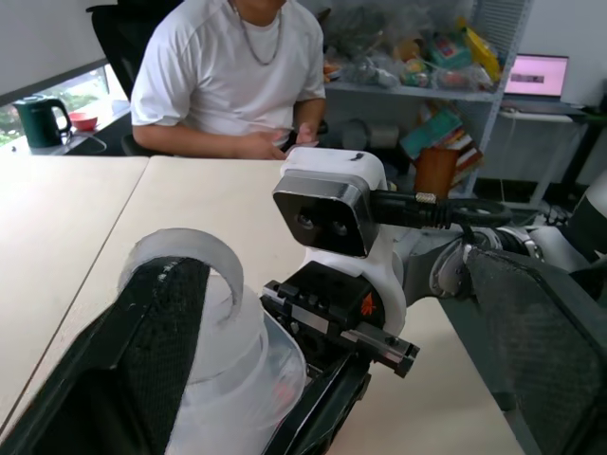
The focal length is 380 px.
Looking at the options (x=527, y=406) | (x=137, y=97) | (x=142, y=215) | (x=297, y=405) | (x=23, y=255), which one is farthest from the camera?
(x=137, y=97)

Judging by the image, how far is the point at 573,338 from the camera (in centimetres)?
6.3

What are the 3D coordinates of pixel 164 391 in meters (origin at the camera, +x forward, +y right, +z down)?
(0.070, -0.027, 0.031)

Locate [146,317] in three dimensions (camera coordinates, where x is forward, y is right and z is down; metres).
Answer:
(0.065, -0.027, 0.016)

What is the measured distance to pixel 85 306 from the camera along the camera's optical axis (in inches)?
15.01

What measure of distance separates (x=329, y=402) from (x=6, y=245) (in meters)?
0.48

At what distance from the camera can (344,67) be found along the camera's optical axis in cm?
146.2

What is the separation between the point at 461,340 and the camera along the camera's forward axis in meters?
0.38

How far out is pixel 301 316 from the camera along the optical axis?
182 millimetres

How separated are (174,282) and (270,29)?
101.3cm

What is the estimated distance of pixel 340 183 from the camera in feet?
0.55

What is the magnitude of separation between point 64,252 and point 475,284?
1.588 feet

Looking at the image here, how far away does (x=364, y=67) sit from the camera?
1451 mm

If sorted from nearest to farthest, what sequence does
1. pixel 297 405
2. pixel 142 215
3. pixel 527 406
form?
pixel 527 406 < pixel 297 405 < pixel 142 215

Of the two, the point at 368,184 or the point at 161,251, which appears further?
the point at 368,184

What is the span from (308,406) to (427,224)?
3.68 inches

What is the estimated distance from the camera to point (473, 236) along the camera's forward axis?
10.76 inches

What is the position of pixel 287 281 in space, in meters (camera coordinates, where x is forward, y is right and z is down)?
(0.194, -0.009, 0.028)

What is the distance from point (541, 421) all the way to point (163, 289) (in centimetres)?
7.7

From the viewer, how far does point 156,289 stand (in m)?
0.07

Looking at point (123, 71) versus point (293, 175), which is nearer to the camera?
point (293, 175)

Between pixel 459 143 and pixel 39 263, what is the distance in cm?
149.9
